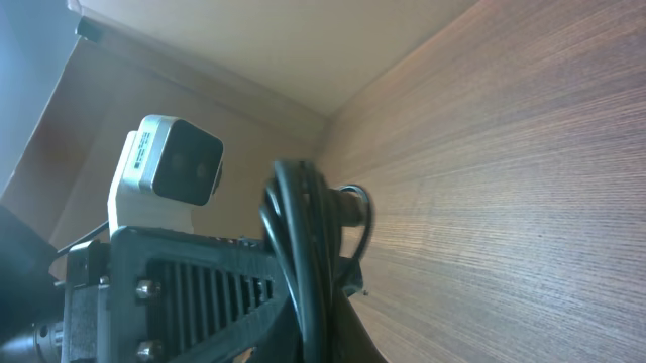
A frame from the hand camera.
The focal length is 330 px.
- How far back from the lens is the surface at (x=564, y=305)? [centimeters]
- 22.5 cm
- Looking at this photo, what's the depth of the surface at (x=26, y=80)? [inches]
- 35.2 in
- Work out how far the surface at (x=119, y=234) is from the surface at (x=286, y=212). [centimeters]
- 7.5 cm
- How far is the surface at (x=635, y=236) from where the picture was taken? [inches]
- 8.0 in
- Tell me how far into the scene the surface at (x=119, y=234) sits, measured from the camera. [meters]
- 0.121 m
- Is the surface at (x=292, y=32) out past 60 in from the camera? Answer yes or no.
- No
